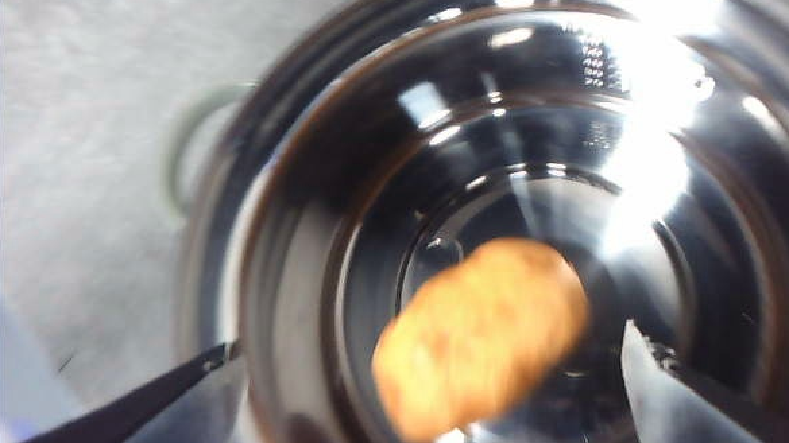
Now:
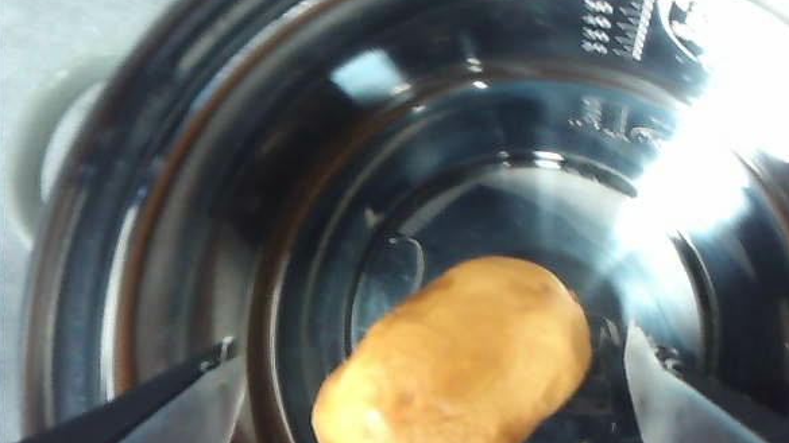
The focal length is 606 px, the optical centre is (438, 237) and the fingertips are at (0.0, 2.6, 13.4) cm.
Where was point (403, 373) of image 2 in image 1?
[441, 319]
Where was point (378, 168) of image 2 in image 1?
[425, 174]
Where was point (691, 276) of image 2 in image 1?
[669, 256]
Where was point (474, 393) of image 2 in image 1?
[493, 335]
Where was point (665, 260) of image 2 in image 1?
[648, 245]
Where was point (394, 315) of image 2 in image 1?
[431, 280]
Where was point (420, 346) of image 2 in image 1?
[454, 300]
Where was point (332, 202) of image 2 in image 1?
[389, 201]
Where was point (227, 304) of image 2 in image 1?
[305, 276]
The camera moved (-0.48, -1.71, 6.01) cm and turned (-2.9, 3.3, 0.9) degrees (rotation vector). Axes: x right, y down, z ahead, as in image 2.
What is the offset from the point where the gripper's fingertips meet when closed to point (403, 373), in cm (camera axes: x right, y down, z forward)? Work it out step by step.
Same point in image 1: (441, 319)
Lens distortion: small
Without the rotation = (441, 319) rotated by (2.9, -3.3, -0.9) degrees = (407, 288)
Disparity in y = 288 - 373 = -85 px
Pixels from centre = 288 - 237 = 51 px
Depth = (focal length * move down - pixels from centre * move ahead) / disparity = (606 * (-1.71) - 51 * 6.01) / (-85) = (-1036.26 - 306.51) / (-85) = -1342.77 / (-85) = 15.8 cm
Right of the camera = (x - centre x) * depth / focal length = (403 - 438) * 15.8 / 606 = -0.9 cm
Down from the camera = (y - centre y) * depth / focal length = (373 - 237) * 15.8 / 606 = 3.5 cm
From the fingertips = (right, down, depth) - fingertips = (-0.9, 3.5, 15.8) - (0.0, 2.6, 13.4) = (-0.9, 0.9, 2.4) cm
Is that point where the fingertips would close? no
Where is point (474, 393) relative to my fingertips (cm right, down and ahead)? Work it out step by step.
Same point in image 1: (493, 335)
Lens distortion: small
Without the rotation = (493, 335) rotated by (2.9, -3.3, -0.9) degrees = (459, 303)
Disparity in y = 303 - 393 = -90 px
Pixels from centre = 303 - 237 = 66 px
Depth = (focal length * move down - pixels from centre * move ahead) / disparity = (606 * (-1.71) - 66 * 6.01) / (-90) = (-1036.26 - 396.66) / (-90) = -1432.92 / (-90) = 15.9 cm
Right of the camera = (x - centre x) * depth / focal length = (474 - 438) * 15.9 / 606 = 0.9 cm
Down from the camera = (y - centre y) * depth / focal length = (393 - 237) * 15.9 / 606 = 4.1 cm
From the fingertips = (right, down, depth) - fingertips = (0.9, 4.1, 15.9) - (0.0, 2.6, 13.4) = (0.9, 1.5, 2.5) cm
Is that point where the fingertips would close? no
